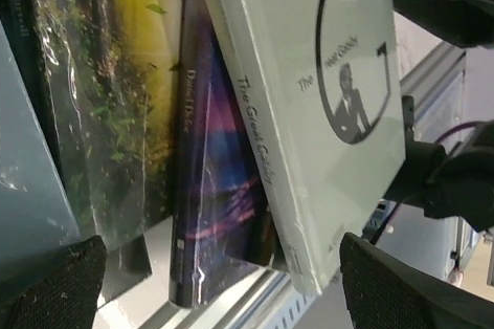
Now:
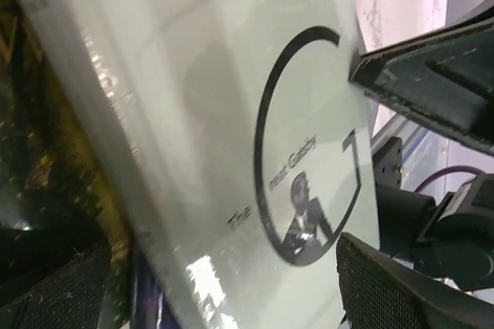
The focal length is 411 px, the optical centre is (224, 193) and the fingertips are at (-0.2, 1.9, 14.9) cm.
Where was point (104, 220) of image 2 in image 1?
[153, 118]
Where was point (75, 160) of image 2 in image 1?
[133, 60]
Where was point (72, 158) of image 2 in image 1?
[131, 58]
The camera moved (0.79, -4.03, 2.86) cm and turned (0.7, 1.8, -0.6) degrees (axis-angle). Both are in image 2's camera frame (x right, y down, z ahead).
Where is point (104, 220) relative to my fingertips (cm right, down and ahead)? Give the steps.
In image 1: (153, 118)
Lens distortion: small
With the camera's turn undone = (153, 118) rotated by (-0.7, -1.8, 0.6) degrees = (141, 122)
Parallax in y = 122 - 220 = -98 px
Pixels from centre = 122 - 193 = -71 px
Depth = (focal length * move down - pixels from centre * move ahead) / parallax = (411 * (-4.03) - (-71) * 2.86) / (-98) = (-1656.33 - (-203.06)) / (-98) = -1453.27 / (-98) = 14.8 cm
Right of the camera = (x - centre x) * depth / focal length = (104 - 224) * 14.8 / 411 = -4.3 cm
Down from the camera = (y - centre y) * depth / focal length = (220 - 193) * 14.8 / 411 = 1.0 cm
From the fingertips = (right, down, depth) - fingertips = (-4.3, 1.0, 14.8) - (-0.2, 1.9, 14.9) = (-4.1, -0.9, -0.1) cm
Between the fingers? maybe
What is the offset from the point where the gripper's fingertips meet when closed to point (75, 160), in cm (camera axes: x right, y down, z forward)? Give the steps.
In image 1: (133, 60)
Lens distortion: small
With the camera's turn undone = (133, 60) rotated by (-0.7, -1.8, 0.6) degrees = (121, 64)
Parallax in y = 64 - 160 = -96 px
Pixels from centre = 64 - 193 = -129 px
Depth = (focal length * move down - pixels from centre * move ahead) / parallax = (411 * (-4.03) - (-129) * 2.86) / (-96) = (-1656.33 - (-368.94)) / (-96) = -1287.39 / (-96) = 13.4 cm
Right of the camera = (x - centre x) * depth / focal length = (75 - 224) * 13.4 / 411 = -4.9 cm
Down from the camera = (y - centre y) * depth / focal length = (160 - 193) * 13.4 / 411 = -1.1 cm
From the fingertips = (right, down, depth) - fingertips = (-4.9, -1.1, 13.4) - (-0.2, 1.9, 14.9) = (-4.7, -3.0, -1.5) cm
Between the fingers? no
